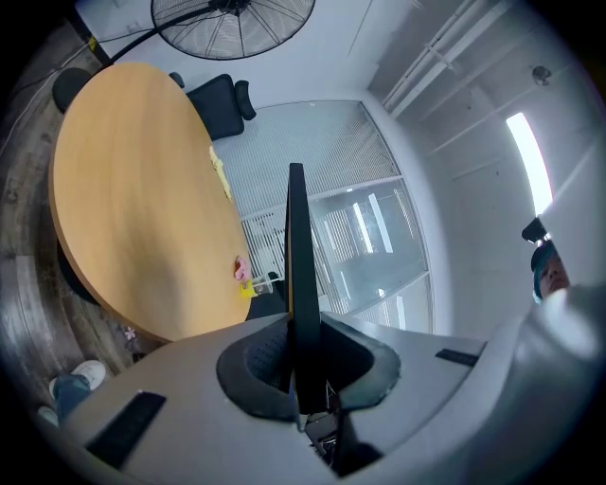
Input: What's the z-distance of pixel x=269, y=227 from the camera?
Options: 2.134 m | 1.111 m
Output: 1.111 m
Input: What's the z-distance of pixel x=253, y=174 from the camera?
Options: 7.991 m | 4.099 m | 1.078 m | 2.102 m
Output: 1.078 m
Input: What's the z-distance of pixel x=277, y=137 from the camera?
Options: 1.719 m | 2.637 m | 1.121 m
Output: 1.121 m
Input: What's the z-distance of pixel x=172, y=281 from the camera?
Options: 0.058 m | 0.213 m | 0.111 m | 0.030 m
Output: 0.213 m
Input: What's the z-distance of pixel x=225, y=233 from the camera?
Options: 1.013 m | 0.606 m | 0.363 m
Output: 0.606 m
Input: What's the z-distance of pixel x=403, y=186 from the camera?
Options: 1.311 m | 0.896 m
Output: 1.311 m
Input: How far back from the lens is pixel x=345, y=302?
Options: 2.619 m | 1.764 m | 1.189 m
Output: 1.189 m
